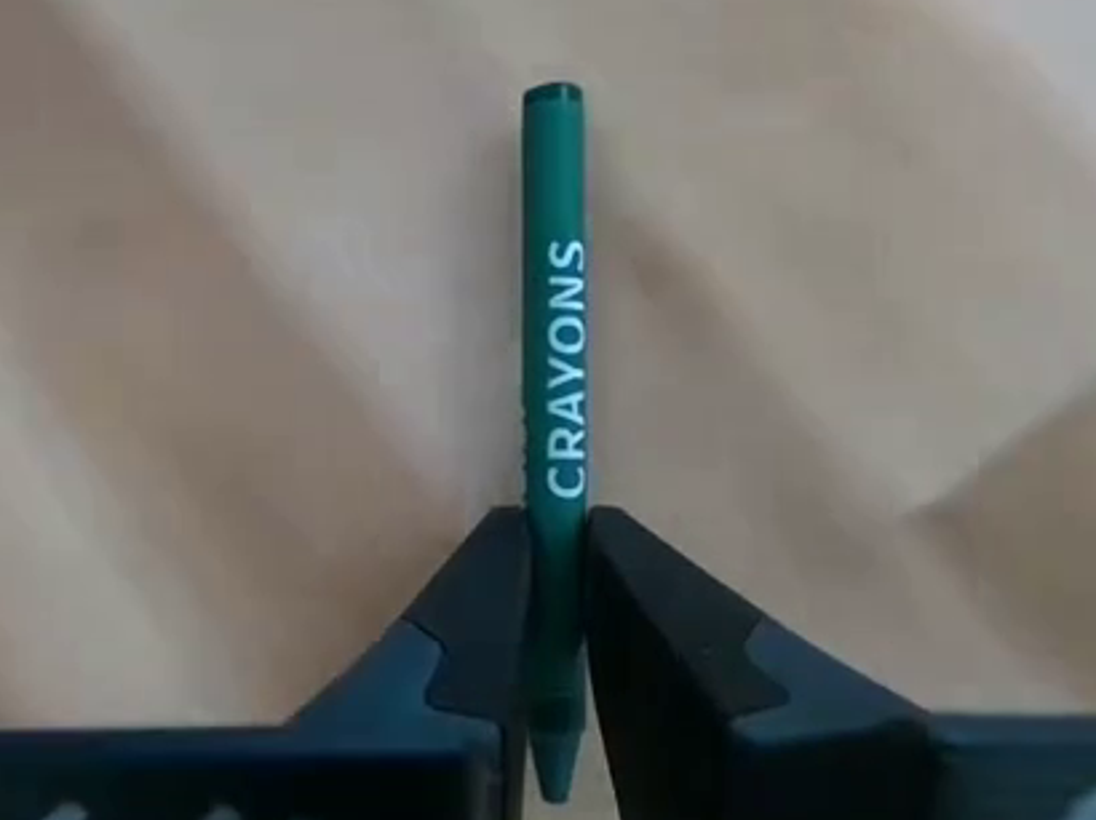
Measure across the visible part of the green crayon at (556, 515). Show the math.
True size ≈ 8.5 cm
Endpoints: (556, 84), (556, 802)
Size in the image = 802 − 84 = 718 px
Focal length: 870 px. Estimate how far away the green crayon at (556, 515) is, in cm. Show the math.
Distance from the camera = focal length × true size / size in the image = 870 × 8.5 / 718 = 10.3 cm
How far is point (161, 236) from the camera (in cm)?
13.1
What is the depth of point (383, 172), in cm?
12.4
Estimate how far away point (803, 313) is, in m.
0.110
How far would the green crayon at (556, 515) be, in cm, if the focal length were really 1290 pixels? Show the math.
Distance from the camera = focal length × true size / size in the image = 1290 × 8.5 / 718 = 15.3 cm
